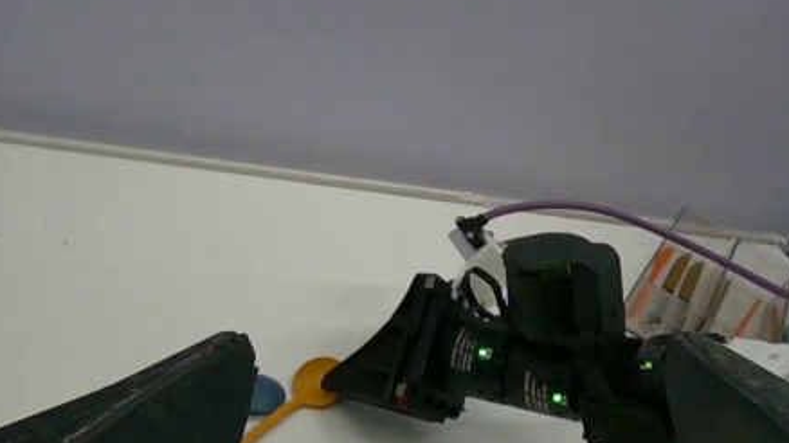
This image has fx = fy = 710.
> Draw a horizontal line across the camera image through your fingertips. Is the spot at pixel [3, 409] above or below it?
Below
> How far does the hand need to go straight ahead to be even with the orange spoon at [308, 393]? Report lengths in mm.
189 millimeters
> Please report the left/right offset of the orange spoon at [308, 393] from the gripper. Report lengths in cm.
Left by 13.0 centimeters
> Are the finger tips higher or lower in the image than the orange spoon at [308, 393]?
Higher
